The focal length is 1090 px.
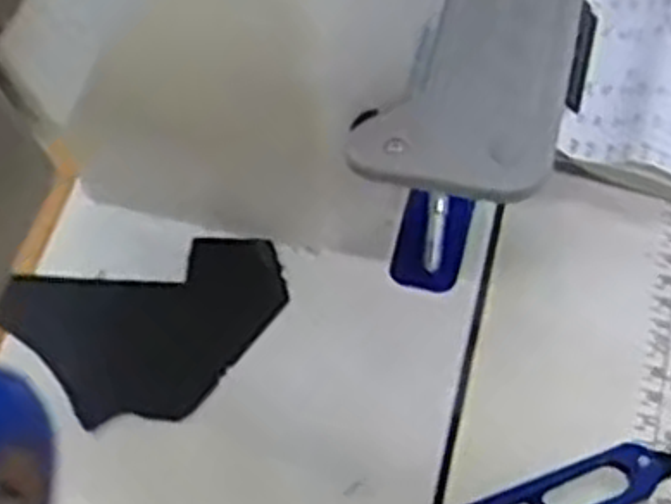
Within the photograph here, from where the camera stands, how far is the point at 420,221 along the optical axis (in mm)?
463

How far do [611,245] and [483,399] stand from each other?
3.44 inches

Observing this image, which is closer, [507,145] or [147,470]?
[507,145]

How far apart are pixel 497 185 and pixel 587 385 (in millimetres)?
106

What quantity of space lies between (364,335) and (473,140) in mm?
112

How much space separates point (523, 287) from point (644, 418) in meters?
0.07

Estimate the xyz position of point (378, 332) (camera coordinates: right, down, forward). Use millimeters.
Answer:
(18, 33, 448)

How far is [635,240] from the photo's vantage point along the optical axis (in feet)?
1.50

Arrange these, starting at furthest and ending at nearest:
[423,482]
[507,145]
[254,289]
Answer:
1. [254,289]
2. [423,482]
3. [507,145]

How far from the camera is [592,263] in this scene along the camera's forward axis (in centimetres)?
45.4

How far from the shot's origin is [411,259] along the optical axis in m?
0.46

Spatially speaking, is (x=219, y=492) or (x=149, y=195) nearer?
(x=219, y=492)

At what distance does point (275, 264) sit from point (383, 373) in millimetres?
66

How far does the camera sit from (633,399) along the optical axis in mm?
418

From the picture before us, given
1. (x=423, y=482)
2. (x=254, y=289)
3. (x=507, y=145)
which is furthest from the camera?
(x=254, y=289)

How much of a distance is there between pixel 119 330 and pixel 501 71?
0.597 feet

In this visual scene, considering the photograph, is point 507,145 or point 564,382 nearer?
point 507,145

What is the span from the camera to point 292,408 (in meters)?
0.43

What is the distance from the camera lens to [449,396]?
43.4 centimetres

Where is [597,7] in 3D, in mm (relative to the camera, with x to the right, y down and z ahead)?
(124, -115, 505)

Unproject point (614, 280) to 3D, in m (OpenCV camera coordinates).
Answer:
(0.116, 0.012, 0.450)

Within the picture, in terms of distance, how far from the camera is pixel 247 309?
45.0cm

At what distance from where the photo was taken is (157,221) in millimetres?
471
